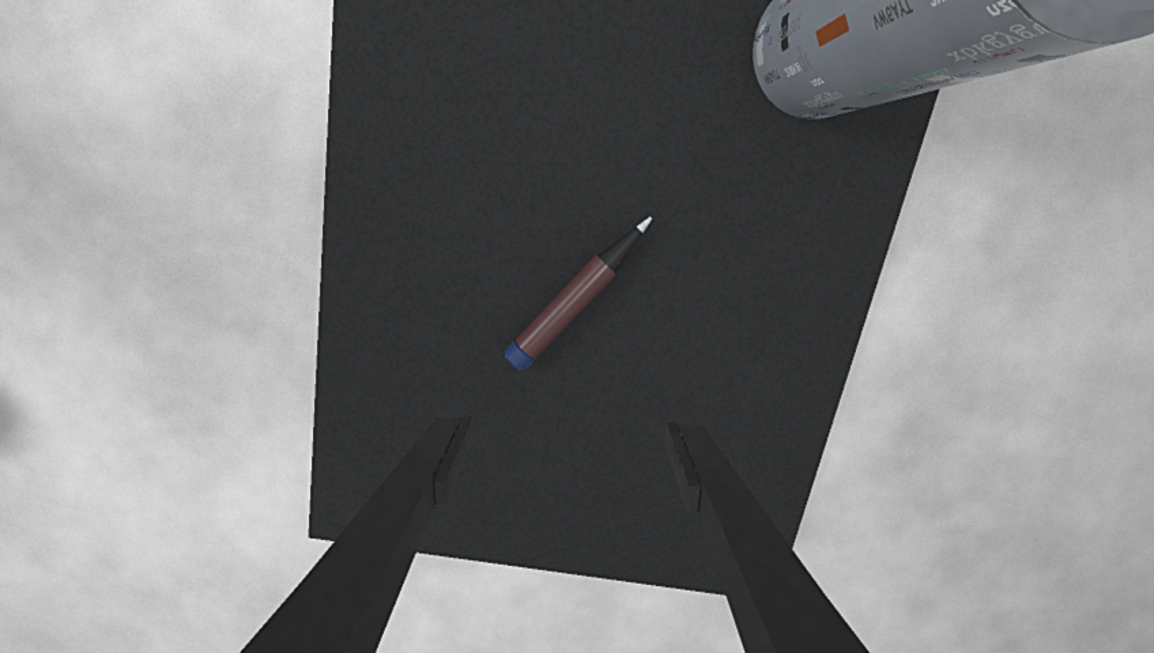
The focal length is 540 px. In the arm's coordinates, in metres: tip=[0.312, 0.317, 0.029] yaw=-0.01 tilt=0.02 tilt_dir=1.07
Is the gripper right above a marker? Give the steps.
Marker: pixel (572, 301)
Where the gripper would land: (570, 315)
Error right in the picture ~ 0.001 m
Error up in the picture ~ 0.006 m
Picture right, in the arm's axes = (cos(yaw), sin(yaw)) = (cos(-0.01), sin(-0.01)) = (1.000, -0.010)
Picture up, in the arm's axes = (-sin(yaw), cos(yaw)) = (0.010, 1.000)
Move = error right * picture right + error up * picture up = 0.001 * (1.000, -0.010) + 0.006 * (0.010, 1.000) = (0.001, 0.006) m
New position = tip + move = (0.312, 0.317) + (0.001, 0.006) = (0.313, 0.323) m
Distance to move = sqrt(0.001**2 + 0.006**2) = 0.006 m
Lined up (within 0.02 m)? 0.006 < 0.02, so yes
